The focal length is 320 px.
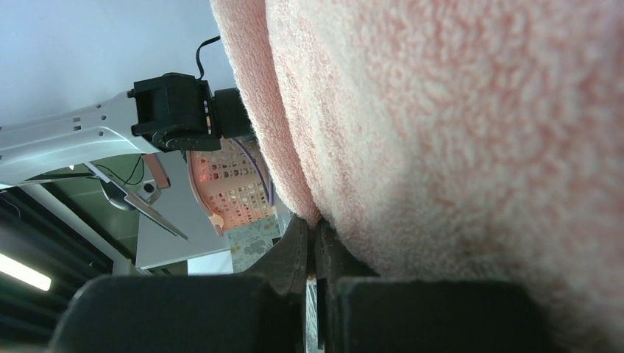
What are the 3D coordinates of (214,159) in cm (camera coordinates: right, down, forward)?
(-23.6, -4.8, 74.8)

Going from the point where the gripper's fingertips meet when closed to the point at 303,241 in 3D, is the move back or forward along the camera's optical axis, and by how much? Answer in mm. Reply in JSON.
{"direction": "back", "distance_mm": 45}

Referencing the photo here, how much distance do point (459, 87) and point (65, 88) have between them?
783mm

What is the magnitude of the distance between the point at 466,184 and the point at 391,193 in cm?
2.4

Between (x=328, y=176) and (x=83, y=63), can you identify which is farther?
(x=83, y=63)

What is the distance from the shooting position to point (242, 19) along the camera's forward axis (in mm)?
114

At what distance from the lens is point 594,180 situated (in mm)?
44

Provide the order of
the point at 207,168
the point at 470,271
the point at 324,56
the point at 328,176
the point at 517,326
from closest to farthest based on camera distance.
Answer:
the point at 517,326, the point at 470,271, the point at 324,56, the point at 328,176, the point at 207,168

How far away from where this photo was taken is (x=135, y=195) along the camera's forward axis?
0.834 metres

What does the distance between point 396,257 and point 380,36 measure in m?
0.059

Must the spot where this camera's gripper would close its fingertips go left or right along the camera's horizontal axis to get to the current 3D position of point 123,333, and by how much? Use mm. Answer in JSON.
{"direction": "left", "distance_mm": 18}

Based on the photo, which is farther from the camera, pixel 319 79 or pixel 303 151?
pixel 303 151

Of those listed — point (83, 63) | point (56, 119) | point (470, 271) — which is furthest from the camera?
point (83, 63)

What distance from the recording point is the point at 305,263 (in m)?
0.088

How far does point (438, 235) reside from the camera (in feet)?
0.245

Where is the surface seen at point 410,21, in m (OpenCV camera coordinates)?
(0.018, -0.031, 0.061)

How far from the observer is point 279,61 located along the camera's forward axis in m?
0.115

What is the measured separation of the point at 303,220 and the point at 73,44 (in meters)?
0.666

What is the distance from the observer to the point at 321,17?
8.7cm

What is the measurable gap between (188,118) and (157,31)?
0.347 meters

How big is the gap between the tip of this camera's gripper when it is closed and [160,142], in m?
0.296

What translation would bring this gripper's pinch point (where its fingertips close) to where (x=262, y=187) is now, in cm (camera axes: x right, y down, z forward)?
(-12.9, -0.1, 63.9)

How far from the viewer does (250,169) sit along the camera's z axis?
0.769m

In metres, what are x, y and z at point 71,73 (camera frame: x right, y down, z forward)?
(-0.466, -0.204, 0.604)

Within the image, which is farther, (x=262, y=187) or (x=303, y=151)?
(x=262, y=187)

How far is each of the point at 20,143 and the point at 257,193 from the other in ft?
1.606

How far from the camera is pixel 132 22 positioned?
56.7cm
